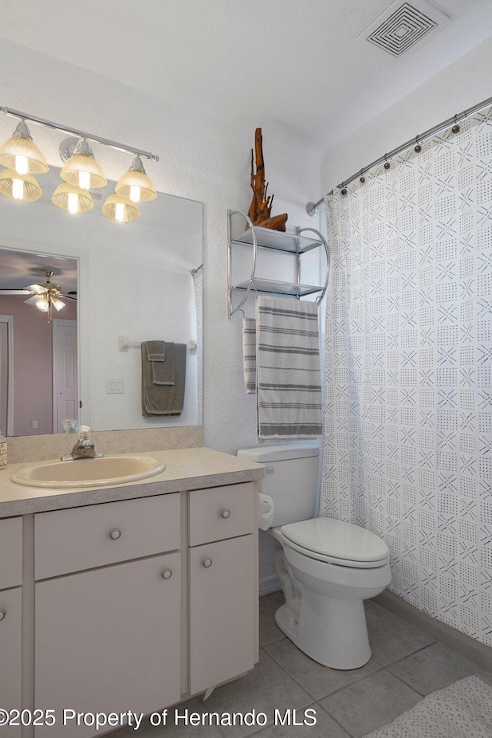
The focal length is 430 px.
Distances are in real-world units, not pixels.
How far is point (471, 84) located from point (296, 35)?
72 cm

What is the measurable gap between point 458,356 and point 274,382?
79 centimetres

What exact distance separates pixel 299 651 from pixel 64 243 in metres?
1.90

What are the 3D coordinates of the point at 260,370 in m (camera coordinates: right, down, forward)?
(0.07, 0.01, 2.02)

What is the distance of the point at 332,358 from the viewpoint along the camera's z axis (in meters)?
2.26

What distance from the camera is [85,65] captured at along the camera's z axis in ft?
5.74

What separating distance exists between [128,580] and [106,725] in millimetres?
401

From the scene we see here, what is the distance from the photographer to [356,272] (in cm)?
219

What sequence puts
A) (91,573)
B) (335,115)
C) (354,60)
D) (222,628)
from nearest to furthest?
(91,573)
(222,628)
(354,60)
(335,115)

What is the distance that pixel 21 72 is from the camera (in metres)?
1.63

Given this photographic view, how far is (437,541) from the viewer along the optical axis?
1.79 meters

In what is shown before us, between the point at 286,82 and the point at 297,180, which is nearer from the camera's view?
the point at 286,82

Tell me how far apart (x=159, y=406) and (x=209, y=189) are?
1067 millimetres

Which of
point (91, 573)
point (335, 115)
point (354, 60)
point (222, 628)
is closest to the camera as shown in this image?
point (91, 573)

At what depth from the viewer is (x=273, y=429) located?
204 centimetres

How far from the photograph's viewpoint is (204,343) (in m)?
2.05

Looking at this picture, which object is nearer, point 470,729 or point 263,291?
point 470,729

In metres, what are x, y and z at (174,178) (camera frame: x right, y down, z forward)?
(-0.33, -0.87, 1.98)

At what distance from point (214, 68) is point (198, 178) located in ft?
1.44

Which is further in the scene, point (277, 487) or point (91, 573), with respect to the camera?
point (277, 487)

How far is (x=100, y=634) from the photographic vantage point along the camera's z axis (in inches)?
48.0

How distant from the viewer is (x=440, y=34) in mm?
1632

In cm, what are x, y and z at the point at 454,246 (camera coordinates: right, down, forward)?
(84, -49, 174)
